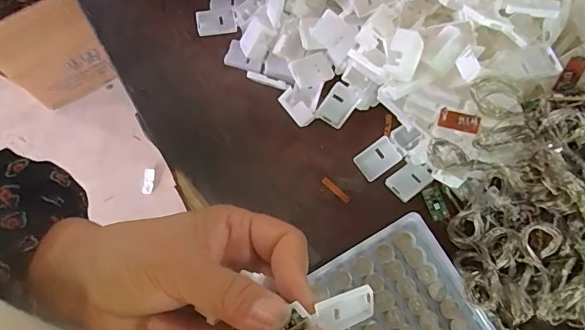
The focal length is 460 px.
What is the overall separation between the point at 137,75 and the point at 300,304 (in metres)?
0.209

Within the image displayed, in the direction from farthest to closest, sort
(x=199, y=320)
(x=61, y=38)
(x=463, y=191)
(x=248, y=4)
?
1. (x=61, y=38)
2. (x=248, y=4)
3. (x=463, y=191)
4. (x=199, y=320)

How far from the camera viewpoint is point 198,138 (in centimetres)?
31.7

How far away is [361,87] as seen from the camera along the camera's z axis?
0.295 metres

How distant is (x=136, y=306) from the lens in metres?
0.213

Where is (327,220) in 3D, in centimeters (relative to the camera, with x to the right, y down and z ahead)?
(2.3, 3.6, 30.1)

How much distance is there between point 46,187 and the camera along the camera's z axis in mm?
249

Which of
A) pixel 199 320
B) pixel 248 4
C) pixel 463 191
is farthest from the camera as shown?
pixel 248 4

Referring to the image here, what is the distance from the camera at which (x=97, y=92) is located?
1091 millimetres

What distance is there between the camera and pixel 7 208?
9.01 inches

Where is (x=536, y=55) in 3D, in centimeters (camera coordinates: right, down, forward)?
(13.8, -6.2, 25.9)

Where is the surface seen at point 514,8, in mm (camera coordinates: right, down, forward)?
(123, -87, 254)

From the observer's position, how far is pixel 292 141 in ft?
1.023

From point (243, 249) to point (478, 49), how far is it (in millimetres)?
167

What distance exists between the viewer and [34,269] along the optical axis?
230 mm

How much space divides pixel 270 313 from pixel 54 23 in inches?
32.87

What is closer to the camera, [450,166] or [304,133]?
[450,166]

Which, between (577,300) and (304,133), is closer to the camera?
(577,300)

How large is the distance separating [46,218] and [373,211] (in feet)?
0.632

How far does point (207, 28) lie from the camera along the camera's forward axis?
0.326 meters

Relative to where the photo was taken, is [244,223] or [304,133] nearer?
[244,223]

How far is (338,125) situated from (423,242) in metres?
0.094

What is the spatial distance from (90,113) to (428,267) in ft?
3.380
